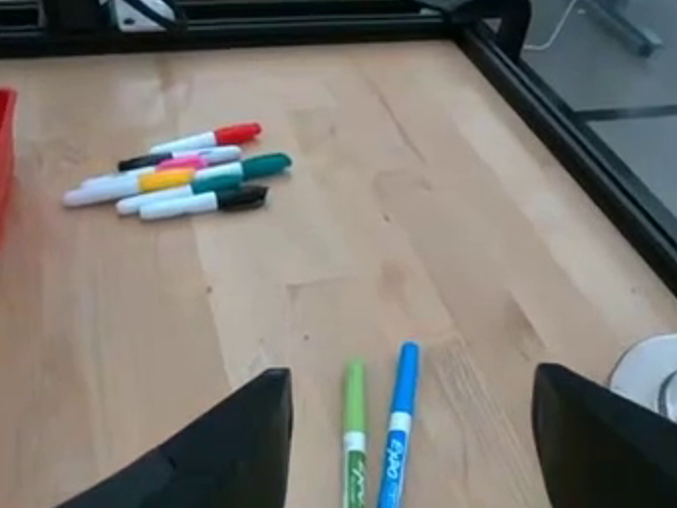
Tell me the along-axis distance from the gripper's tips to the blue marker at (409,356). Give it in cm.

21.3 cm in the pointing direction.

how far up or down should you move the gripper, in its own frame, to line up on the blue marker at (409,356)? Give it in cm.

You'd move 10.3 cm down.

